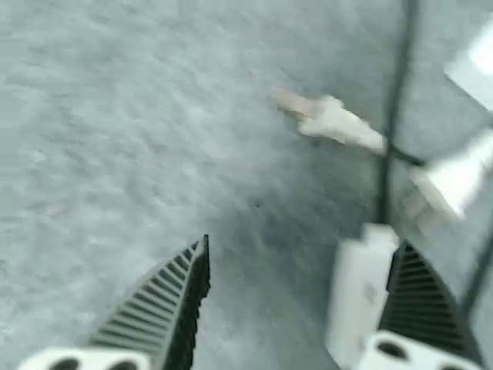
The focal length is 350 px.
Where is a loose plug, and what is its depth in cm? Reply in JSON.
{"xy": [331, 122], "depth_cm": 13.9}
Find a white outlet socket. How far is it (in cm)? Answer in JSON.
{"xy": [356, 296], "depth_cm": 13.6}
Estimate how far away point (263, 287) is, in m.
0.15
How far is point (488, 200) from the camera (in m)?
0.16
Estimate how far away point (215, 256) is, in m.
0.15
